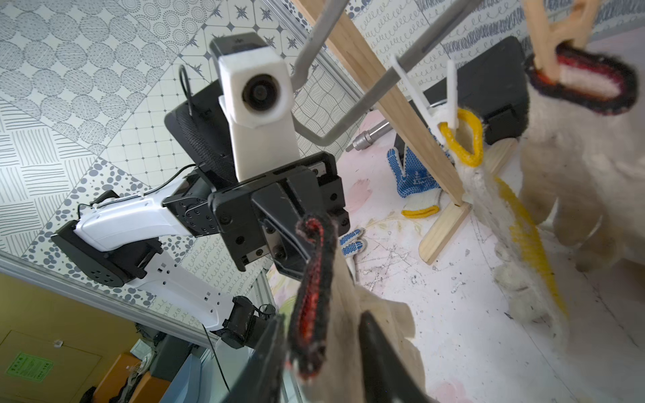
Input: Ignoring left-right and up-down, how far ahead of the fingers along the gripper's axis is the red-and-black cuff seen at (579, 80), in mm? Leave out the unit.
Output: 69
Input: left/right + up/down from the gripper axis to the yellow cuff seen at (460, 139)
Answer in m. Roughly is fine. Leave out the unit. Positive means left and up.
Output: (-0.11, 0.05)
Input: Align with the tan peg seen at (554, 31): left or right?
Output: right
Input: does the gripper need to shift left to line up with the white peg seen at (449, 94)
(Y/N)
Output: N
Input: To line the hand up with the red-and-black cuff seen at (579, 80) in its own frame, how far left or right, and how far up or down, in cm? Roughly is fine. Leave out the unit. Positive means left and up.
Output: (-14, 9)
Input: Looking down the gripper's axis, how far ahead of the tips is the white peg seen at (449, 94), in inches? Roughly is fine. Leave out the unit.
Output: 5
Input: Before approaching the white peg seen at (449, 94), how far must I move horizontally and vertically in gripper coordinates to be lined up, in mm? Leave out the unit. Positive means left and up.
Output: (-96, 77)
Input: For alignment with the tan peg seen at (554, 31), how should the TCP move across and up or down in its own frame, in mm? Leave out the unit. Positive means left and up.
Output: (-124, 108)
